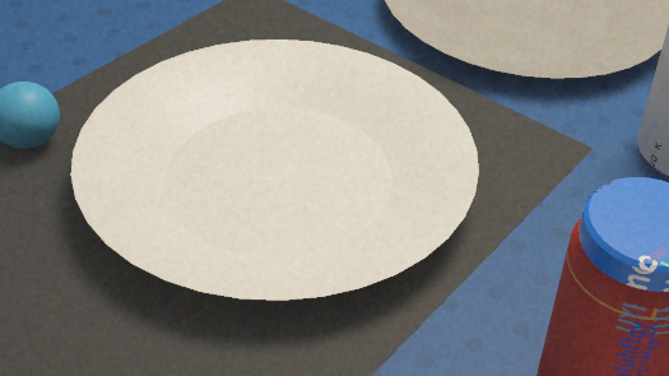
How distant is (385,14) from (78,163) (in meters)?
0.276

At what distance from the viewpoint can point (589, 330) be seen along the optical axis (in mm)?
442

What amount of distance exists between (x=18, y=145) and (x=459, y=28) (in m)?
0.317

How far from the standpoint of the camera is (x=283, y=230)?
0.587 metres

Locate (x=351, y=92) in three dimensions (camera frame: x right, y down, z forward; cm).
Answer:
(1.1, -6.2, 67.3)

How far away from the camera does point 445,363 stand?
0.524 metres

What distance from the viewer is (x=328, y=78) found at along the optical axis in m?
0.680

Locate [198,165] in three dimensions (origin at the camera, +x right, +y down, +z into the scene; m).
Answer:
(-0.081, -0.014, 0.626)

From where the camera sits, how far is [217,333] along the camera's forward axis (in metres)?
0.535

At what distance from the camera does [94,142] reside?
0.612m

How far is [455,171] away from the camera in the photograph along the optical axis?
1.986 feet

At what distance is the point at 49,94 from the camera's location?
62.6 centimetres

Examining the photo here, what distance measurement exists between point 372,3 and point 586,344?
1.313 ft

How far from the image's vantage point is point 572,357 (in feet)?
1.505

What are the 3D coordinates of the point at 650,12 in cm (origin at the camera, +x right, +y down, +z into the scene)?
(23.8, -13.3, 76.0)
